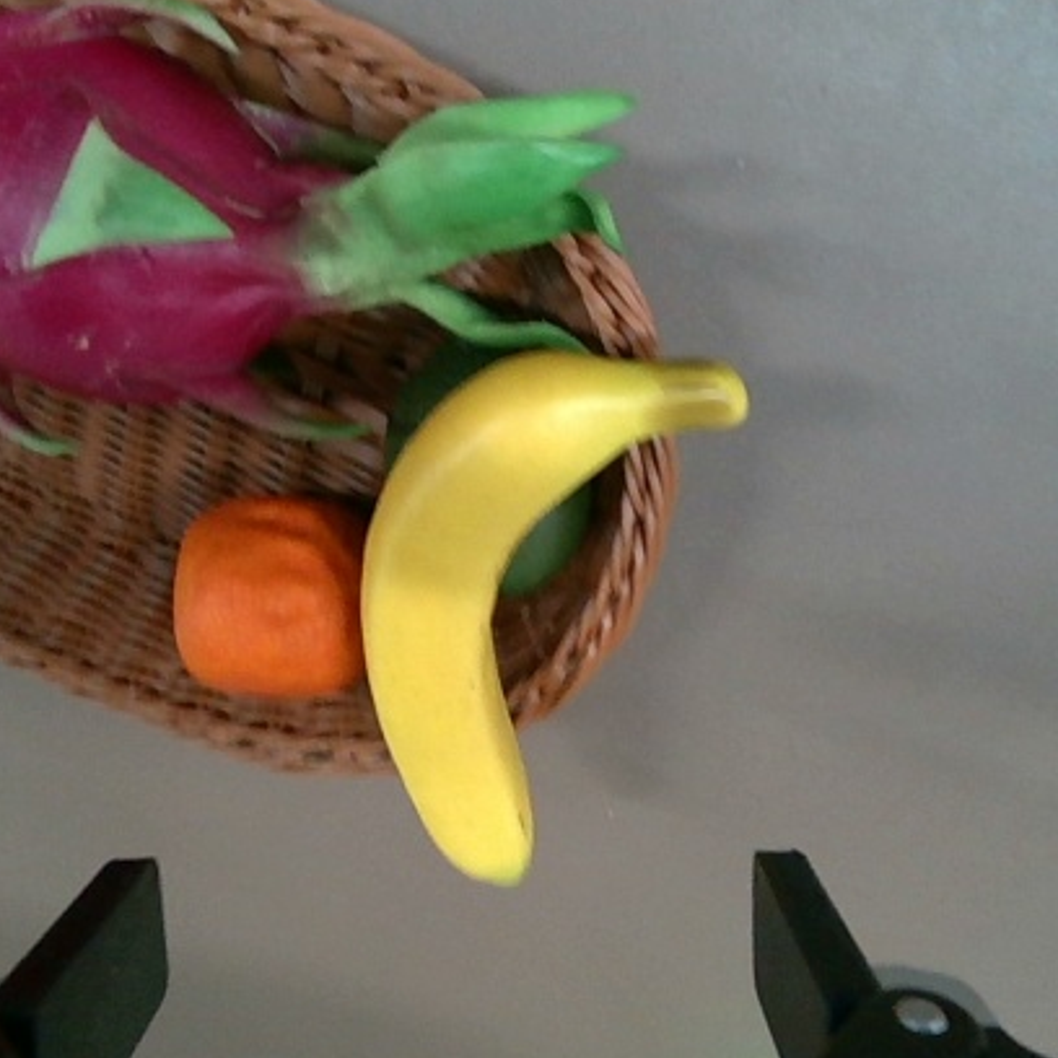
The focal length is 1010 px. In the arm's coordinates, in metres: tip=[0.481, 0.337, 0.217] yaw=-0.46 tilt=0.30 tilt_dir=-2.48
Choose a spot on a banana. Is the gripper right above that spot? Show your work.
Banana: pixel (545, 418)
Going straight down, the gripper lands at: (550, 519)
Gap right in the image: about 0.003 m
Gap up in the image: about 0.044 m
Image right, in the arm's axes = (cos(yaw), sin(yaw)) = (cos(-0.46), sin(-0.46)) = (0.896, -0.444)
Image up, in the arm's axes = (-sin(yaw), cos(yaw)) = (0.444, 0.896)
Move = gap right * image right + gap up * image up = 0.003 * (0.896, -0.444) + 0.044 * (0.444, 0.896) = (0.022, 0.038) m
New position = tip + move = (0.481, 0.337) + (0.022, 0.038) = (0.503, 0.375) m
Length of the move = sqrt(0.022^2 + 0.038^2) = 0.044 m
Lined up (within 0.02 m)? 0.044 >= 0.02, so no
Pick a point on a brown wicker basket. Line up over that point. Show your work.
Brown wicker basket: pixel (37, 556)
Going straight down, the gripper lands at: (550, 519)
Gap right in the image: about -0.196 m
Gap up in the image: about -0.041 m
Image right, in the arm's axes = (cos(yaw), sin(yaw)) = (cos(-0.46), sin(-0.46)) = (0.896, -0.444)
Image up, in the arm's axes = (-sin(yaw), cos(yaw)) = (0.444, 0.896)
Move = gap right * image right + gap up * image up = -0.196 * (0.896, -0.444) + (-0.041) * (0.444, 0.896) = (-0.194, 0.050) m
New position = tip + move = (0.481, 0.337) + (-0.194, 0.050) = (0.287, 0.387) m
Length of the move = sqrt((-0.194)^2 + 0.050^2) = 0.200 m
Lined up to begin with (within 0.02 m)? 0.200 >= 0.02, so no
